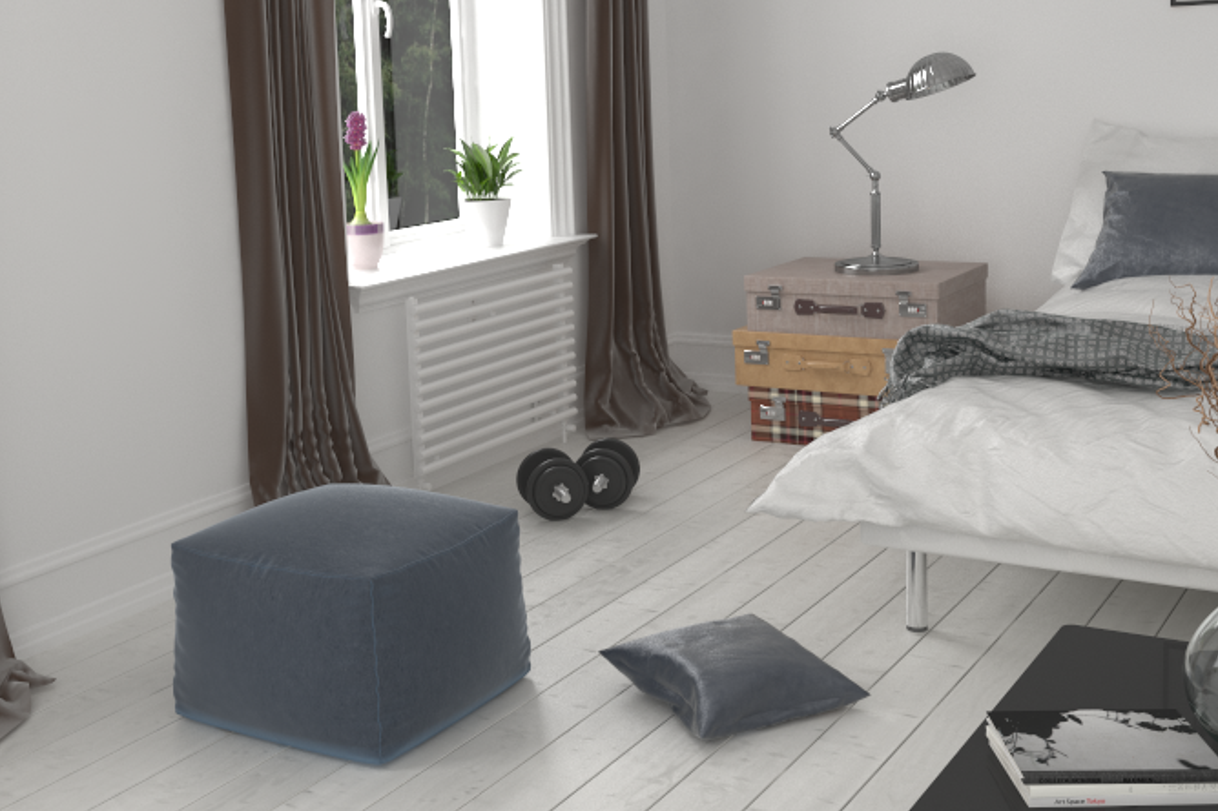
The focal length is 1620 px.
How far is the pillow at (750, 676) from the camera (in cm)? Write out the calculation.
Edges: (602, 652), (867, 694)
True size ≈ 53.2 cm
Size in pixels = √((867 − 602)² + (694 − 652)²) = 268 px
Depth = focal length × true size / size in pixels = 1620 × 53.2 / 268 = 321.6 cm
